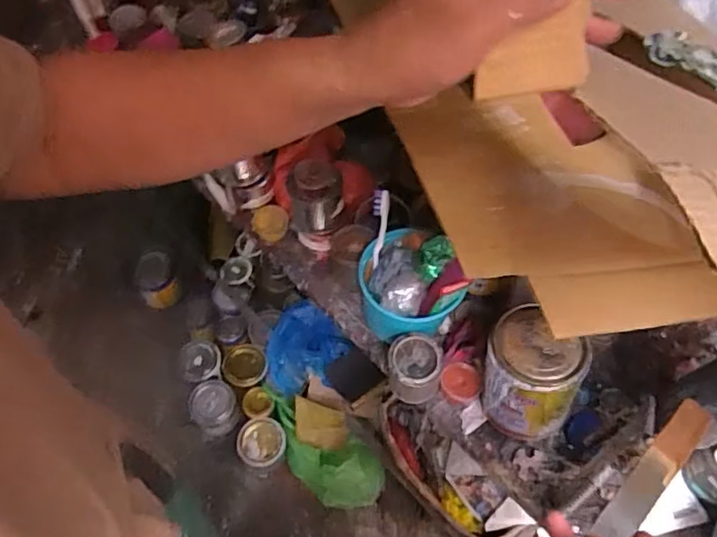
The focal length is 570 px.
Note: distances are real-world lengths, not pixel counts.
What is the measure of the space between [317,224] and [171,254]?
83.8 centimetres

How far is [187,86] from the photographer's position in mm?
371

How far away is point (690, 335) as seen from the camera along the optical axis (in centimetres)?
68.2

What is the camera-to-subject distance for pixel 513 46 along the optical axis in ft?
1.10

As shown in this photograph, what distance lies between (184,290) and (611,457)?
1.15 m

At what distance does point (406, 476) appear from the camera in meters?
1.09

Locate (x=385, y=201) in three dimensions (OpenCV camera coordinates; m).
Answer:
(0.033, -0.082, 0.705)

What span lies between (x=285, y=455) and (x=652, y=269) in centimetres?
90.6

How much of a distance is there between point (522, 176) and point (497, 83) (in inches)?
10.87

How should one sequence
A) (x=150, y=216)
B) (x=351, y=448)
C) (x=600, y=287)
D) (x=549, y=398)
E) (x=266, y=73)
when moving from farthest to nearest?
1. (x=150, y=216)
2. (x=351, y=448)
3. (x=549, y=398)
4. (x=600, y=287)
5. (x=266, y=73)

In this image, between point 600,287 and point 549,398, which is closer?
point 600,287

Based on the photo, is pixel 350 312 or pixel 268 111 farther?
pixel 350 312

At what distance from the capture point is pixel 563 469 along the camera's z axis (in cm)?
67.2

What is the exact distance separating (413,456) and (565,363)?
1.893ft

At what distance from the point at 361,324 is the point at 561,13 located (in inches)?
20.37

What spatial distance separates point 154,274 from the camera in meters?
1.50

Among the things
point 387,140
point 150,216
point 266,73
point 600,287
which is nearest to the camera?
point 266,73

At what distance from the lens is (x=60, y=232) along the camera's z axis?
1.50 meters

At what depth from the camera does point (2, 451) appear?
12.33 inches

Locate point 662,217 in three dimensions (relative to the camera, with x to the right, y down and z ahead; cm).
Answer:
(32.5, -5.5, 61.2)

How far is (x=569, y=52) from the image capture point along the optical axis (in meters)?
0.34

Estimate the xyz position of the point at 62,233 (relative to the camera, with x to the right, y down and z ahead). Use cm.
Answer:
(-77.5, -9.2, 150.1)
